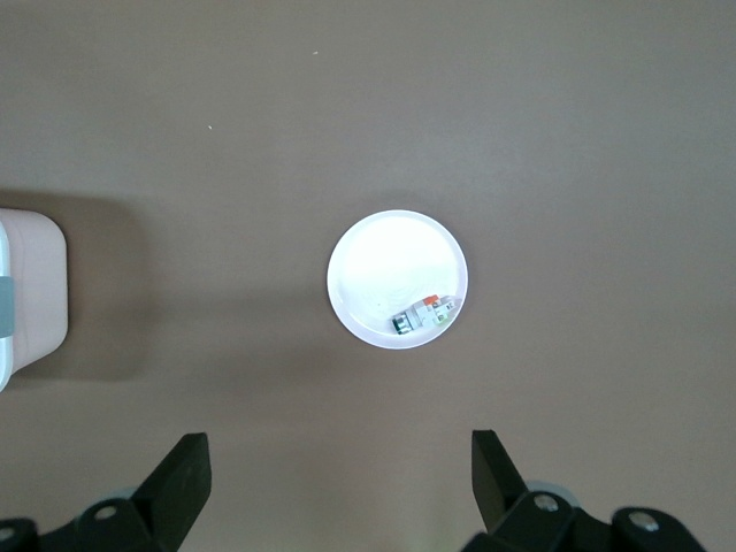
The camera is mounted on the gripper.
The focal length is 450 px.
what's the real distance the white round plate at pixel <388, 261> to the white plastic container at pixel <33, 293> ~0.433 m
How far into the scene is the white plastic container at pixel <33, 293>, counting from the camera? Its depth is about 0.525 m.
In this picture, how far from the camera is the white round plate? It's 0.598 m away.
